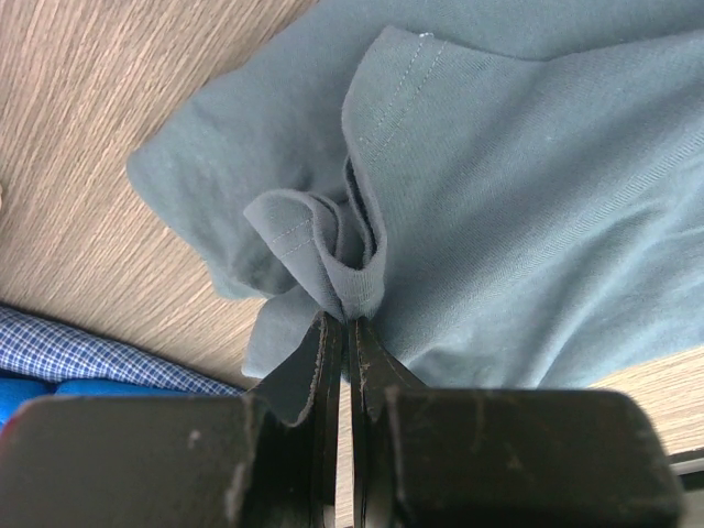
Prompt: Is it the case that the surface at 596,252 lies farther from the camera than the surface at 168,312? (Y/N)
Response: N

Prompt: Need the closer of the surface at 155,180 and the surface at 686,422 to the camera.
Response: The surface at 155,180

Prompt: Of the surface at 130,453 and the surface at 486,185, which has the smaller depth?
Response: The surface at 130,453

